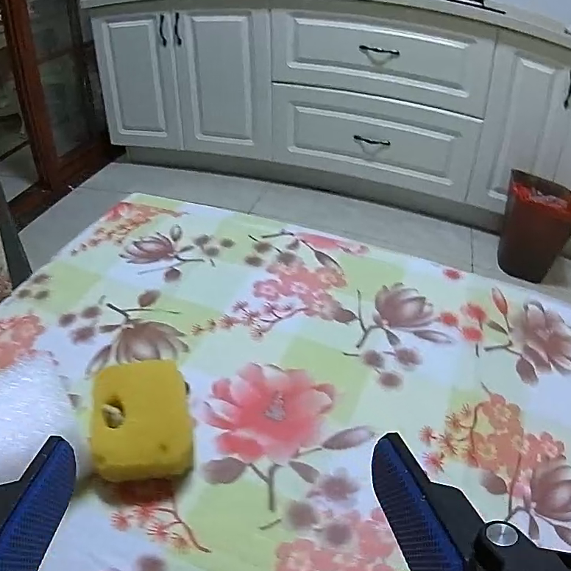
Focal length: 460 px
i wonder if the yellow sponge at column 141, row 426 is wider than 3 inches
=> No.
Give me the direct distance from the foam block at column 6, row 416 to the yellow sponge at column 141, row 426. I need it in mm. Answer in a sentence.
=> Taking depth into account, the foam block at column 6, row 416 and the yellow sponge at column 141, row 426 are 71 millimeters apart.
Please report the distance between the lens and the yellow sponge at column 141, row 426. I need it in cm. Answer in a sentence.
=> Looking through the camera, the yellow sponge at column 141, row 426 is about 23.0 centimeters away.
